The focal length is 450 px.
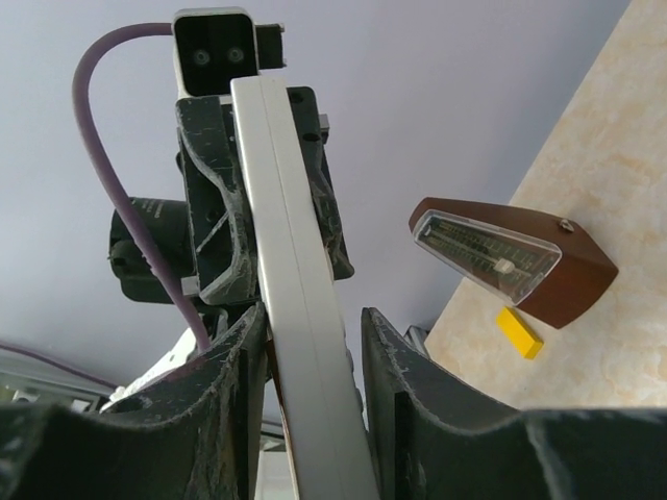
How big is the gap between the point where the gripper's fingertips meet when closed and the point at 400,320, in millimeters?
667

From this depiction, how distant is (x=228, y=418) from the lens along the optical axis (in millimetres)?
80

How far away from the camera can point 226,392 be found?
82 millimetres

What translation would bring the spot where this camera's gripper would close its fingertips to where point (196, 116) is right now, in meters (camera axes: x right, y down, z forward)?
(-0.059, -0.084, 0.062)

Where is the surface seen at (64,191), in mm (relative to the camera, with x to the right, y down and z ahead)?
(-373, -81, 617)

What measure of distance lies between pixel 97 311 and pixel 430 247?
1.806 feet

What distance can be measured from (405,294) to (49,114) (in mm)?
583

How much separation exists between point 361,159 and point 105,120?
1.137 feet

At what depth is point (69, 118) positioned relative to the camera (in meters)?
0.574

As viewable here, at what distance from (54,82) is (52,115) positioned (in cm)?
4.1

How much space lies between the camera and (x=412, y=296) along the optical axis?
0.775 metres

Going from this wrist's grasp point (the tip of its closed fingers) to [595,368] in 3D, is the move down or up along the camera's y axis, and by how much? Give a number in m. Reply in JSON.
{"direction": "down", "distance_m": 0.096}

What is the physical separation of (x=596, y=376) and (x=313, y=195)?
0.423m

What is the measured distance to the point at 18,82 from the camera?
548 mm

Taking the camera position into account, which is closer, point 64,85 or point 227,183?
point 227,183

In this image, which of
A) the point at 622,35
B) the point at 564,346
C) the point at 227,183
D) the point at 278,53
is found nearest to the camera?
the point at 227,183

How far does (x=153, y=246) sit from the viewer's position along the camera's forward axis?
0.731ft

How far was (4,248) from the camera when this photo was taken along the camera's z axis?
0.647 metres

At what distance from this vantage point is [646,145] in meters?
0.468

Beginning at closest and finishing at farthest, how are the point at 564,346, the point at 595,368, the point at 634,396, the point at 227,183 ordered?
the point at 227,183
the point at 634,396
the point at 595,368
the point at 564,346

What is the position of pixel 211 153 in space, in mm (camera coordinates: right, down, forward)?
(-53, -41, 193)

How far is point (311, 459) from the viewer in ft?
0.351

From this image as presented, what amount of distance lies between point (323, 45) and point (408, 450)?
584 mm

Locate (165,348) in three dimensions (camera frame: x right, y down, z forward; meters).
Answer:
(-0.285, 0.167, 0.758)

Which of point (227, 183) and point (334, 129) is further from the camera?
point (334, 129)

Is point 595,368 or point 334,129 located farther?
point 334,129

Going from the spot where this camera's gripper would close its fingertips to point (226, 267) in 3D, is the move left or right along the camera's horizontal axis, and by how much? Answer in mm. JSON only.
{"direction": "left", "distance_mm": 41}
